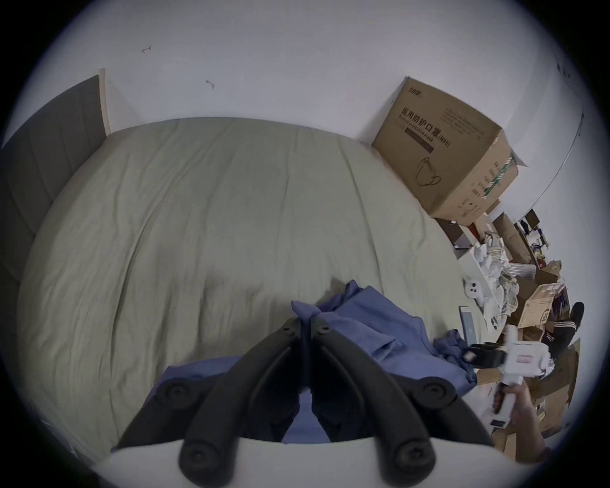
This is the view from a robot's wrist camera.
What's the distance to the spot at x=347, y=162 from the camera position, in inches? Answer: 25.1 in
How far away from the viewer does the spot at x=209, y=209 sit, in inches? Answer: 13.0 in
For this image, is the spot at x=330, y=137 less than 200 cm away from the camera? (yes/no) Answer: Yes
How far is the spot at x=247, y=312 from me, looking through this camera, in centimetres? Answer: 24.7 cm
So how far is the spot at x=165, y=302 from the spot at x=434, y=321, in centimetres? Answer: 54.4 cm
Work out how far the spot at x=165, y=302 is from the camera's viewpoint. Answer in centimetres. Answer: 21.0 cm
